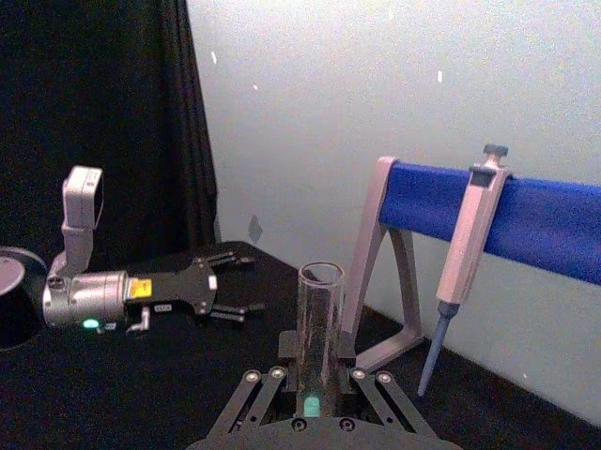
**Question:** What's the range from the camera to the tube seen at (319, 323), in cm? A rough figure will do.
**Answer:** Around 13 centimetres.

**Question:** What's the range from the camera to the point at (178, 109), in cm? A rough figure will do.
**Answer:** Around 96 centimetres.

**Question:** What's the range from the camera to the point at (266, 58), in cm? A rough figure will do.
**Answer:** Around 72 centimetres.

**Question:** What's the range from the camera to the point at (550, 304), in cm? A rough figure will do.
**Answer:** Around 40 centimetres.

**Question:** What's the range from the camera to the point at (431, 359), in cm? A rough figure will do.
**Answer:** Around 34 centimetres.

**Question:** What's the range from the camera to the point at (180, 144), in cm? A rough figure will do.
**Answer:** Around 98 centimetres.

